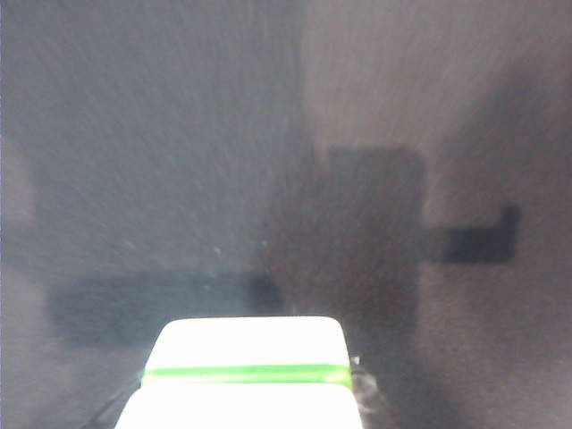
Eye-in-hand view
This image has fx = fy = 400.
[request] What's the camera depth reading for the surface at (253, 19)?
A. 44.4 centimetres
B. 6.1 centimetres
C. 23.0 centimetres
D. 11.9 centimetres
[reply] D.
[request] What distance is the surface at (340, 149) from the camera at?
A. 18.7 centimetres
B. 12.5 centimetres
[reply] B.
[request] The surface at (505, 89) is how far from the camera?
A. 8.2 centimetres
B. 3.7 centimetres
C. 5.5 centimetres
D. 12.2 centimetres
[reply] D.
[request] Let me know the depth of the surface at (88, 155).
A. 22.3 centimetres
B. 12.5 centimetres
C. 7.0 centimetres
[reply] B.
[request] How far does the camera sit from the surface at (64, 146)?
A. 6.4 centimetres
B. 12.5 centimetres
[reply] B.
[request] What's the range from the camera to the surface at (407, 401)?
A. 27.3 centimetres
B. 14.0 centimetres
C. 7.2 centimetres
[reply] B.
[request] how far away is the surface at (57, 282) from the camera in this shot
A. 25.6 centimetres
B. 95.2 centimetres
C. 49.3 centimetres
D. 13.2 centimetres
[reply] D.
